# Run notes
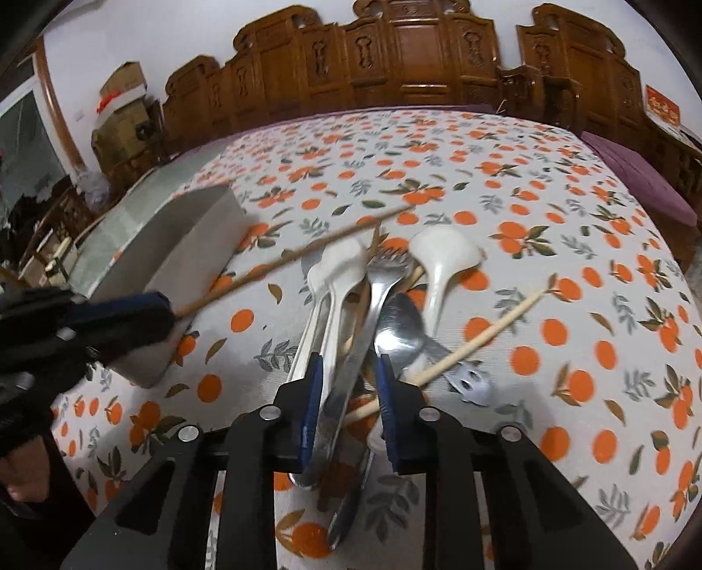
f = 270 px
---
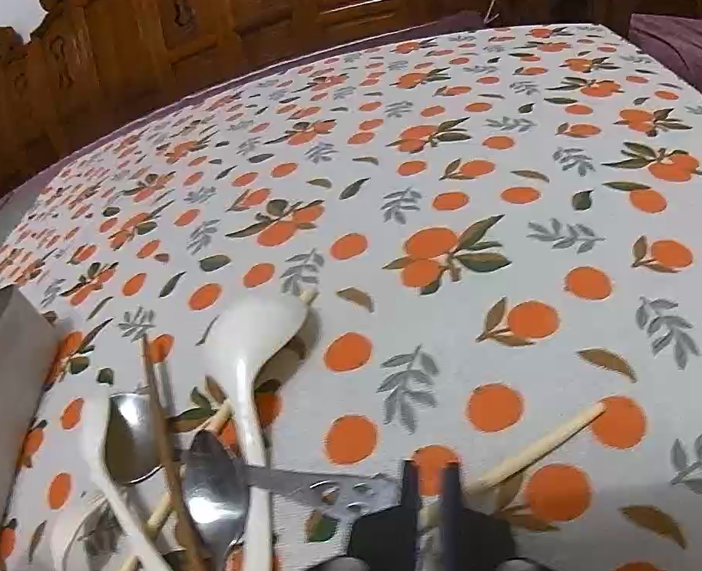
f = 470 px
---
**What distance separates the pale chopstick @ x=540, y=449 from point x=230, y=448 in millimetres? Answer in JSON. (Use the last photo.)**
{"estimate_mm": 122}

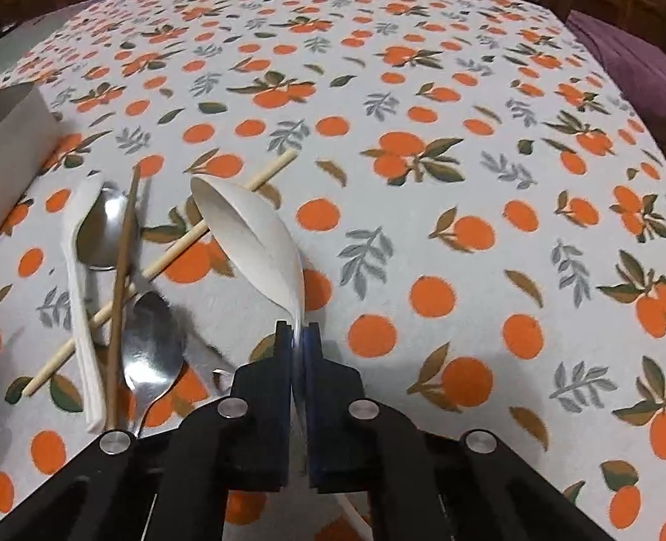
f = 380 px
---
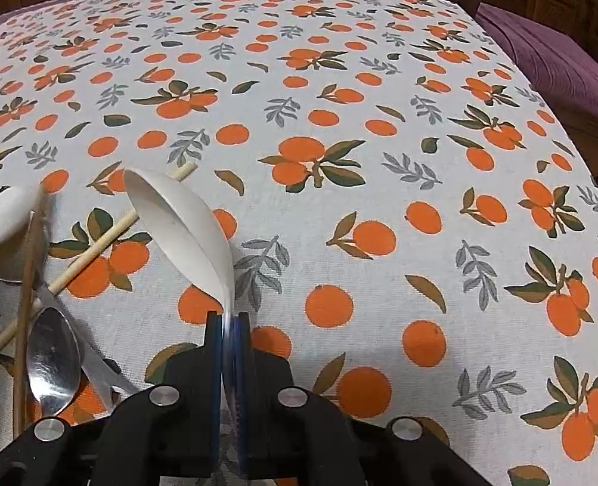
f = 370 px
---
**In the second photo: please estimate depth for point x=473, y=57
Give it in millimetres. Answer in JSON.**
{"estimate_mm": 456}

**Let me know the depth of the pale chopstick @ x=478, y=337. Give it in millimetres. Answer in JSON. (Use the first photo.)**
{"estimate_mm": 144}

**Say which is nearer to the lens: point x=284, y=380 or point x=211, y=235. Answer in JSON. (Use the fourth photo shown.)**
{"estimate": "point x=284, y=380"}

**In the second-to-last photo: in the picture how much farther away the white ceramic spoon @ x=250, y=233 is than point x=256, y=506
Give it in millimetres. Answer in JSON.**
{"estimate_mm": 30}

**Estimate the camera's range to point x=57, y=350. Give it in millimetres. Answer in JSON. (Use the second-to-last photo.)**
{"estimate_mm": 141}

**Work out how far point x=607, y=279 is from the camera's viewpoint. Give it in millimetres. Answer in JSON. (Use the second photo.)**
{"estimate_mm": 189}

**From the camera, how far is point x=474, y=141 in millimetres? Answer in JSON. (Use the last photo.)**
{"estimate_mm": 237}

